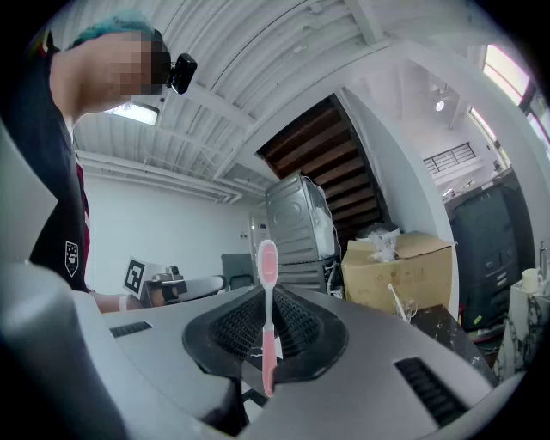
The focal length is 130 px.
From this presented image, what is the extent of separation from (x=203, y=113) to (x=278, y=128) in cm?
95.2

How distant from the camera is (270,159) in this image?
1917mm

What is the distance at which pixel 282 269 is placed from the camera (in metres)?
1.170

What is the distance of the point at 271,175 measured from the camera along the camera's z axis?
2.231 m

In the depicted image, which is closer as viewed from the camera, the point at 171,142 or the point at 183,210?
the point at 171,142

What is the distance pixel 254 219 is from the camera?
309.5 centimetres

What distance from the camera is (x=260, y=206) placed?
3336 mm

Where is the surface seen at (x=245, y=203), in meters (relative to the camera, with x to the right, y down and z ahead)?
(-0.726, -0.387, 3.107)

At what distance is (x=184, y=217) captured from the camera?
200.4cm

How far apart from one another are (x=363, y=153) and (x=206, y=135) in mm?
2227

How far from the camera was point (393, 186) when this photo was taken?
3.805ft

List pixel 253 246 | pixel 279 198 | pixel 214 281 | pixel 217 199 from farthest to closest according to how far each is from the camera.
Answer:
pixel 253 246, pixel 217 199, pixel 279 198, pixel 214 281

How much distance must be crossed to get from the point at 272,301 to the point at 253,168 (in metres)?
2.149

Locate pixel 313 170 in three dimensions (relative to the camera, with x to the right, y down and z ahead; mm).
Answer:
(575, -732, 1848)

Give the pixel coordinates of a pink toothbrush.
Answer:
(266, 316)

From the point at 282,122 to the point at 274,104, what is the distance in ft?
0.755

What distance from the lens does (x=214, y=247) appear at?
223.1 centimetres

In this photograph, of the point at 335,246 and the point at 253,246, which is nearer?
the point at 335,246
